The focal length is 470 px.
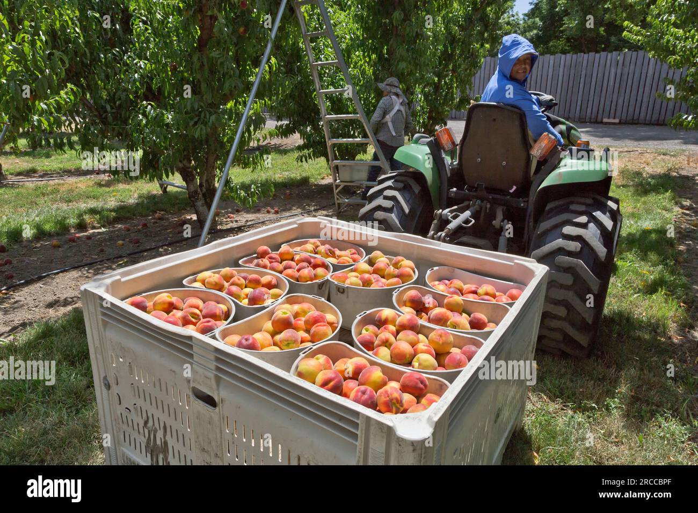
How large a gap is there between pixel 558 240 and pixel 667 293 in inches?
78.7

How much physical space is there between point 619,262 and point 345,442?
4756 millimetres

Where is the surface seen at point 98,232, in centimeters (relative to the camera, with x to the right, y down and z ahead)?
(-330, -32, 616)

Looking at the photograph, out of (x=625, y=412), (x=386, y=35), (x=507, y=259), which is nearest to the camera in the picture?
(x=507, y=259)

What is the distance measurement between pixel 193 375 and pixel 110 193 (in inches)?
310

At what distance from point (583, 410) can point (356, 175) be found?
16.6 feet

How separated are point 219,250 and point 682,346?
3436 millimetres

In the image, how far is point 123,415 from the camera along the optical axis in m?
1.88

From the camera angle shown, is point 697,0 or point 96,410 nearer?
point 96,410

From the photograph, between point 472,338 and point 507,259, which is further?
point 507,259

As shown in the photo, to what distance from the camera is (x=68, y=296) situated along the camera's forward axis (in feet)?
13.9

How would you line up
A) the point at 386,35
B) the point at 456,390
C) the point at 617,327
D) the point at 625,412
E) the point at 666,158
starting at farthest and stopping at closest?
the point at 666,158 → the point at 386,35 → the point at 617,327 → the point at 625,412 → the point at 456,390

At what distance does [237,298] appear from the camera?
6.98 feet

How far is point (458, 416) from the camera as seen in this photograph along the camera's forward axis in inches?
52.2

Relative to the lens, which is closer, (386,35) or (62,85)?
(62,85)

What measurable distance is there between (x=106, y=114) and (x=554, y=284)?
5.14 metres

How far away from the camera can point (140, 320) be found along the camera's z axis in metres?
1.62

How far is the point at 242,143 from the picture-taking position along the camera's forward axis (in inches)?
220

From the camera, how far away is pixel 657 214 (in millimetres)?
6695

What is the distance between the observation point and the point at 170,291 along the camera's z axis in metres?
2.04

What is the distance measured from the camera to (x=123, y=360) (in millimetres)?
1781

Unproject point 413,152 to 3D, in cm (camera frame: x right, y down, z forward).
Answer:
(58, -94, 421)

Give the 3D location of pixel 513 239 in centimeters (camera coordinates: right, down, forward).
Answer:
(137, -15, 392)
